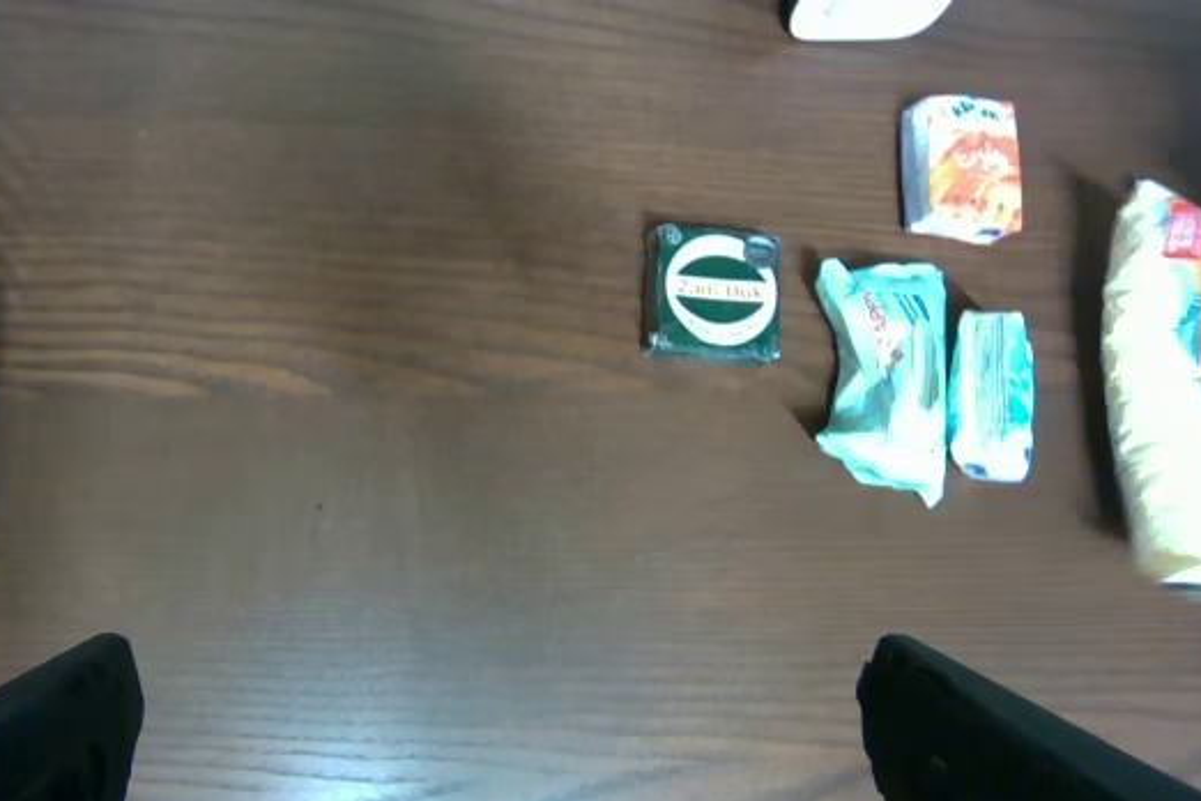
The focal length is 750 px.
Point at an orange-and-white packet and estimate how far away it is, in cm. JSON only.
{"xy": [960, 130], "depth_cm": 39.3}
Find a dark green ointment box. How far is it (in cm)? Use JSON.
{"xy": [709, 265], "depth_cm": 37.0}
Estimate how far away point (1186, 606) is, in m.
0.392
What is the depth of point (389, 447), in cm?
36.5
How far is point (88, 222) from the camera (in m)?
0.369
